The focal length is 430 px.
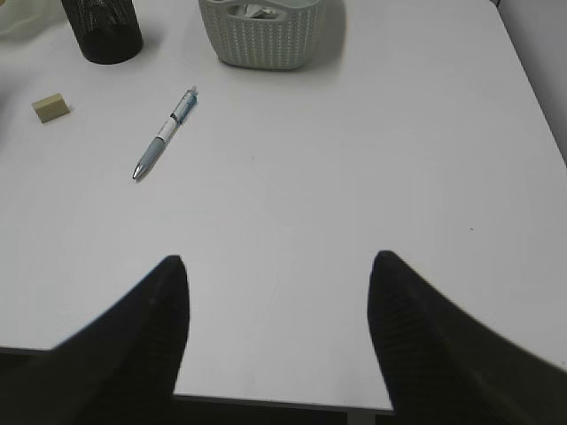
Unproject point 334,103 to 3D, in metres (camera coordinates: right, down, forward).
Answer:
(0.057, -0.108, 0.504)

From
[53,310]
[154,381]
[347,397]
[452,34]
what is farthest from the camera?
[452,34]

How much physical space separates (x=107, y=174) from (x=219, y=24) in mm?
210

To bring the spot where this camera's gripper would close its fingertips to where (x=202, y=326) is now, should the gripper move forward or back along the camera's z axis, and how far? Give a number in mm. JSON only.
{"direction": "forward", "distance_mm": 220}

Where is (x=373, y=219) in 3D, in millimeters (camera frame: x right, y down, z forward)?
(82, 21, 404)

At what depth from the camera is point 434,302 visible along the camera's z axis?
9.1 cm

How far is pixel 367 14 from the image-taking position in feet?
2.019

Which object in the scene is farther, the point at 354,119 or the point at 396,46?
the point at 396,46

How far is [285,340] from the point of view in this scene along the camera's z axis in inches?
13.18

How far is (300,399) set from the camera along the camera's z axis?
310 mm

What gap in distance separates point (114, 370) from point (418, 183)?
1.298 ft

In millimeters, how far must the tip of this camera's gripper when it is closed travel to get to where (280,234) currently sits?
272

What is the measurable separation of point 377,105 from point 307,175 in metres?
0.135

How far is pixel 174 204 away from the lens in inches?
16.27

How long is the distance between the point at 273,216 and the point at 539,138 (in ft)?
0.991

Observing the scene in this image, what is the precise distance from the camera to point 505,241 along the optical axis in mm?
391

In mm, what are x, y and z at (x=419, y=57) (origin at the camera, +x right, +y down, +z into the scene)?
(171, -177, 557)

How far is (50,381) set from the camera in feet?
0.217

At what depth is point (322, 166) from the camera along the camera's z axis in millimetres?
444

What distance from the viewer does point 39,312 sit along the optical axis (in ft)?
1.139

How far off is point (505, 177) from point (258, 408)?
0.318 meters

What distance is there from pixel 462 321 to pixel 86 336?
7.0 centimetres

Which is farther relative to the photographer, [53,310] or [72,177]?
[72,177]

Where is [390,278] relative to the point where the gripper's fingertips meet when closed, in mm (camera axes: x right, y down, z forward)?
(26, -6, -19)

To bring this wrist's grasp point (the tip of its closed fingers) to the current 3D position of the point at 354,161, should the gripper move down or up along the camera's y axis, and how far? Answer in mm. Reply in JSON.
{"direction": "up", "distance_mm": 61}

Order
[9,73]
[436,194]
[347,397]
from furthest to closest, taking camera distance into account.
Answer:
[9,73], [436,194], [347,397]

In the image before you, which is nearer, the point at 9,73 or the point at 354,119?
the point at 354,119
